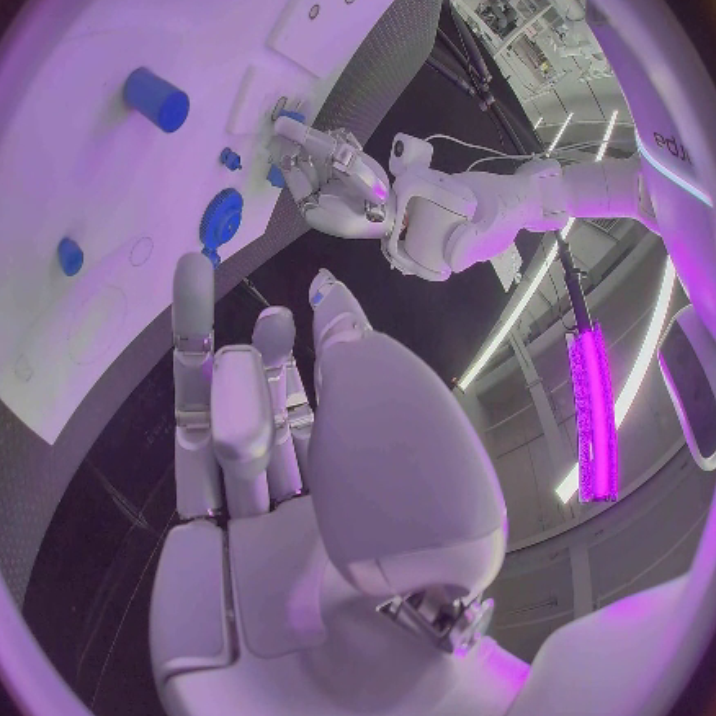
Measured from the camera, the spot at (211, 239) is 19.7 centimeters away.
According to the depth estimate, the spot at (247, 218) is 28.0 centimeters from the camera.
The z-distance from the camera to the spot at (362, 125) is 42.5 centimeters.
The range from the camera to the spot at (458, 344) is 120.9 centimeters.
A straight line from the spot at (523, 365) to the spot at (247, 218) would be 303.6 centimeters long.
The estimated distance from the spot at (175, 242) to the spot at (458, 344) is 129.6 centimeters.
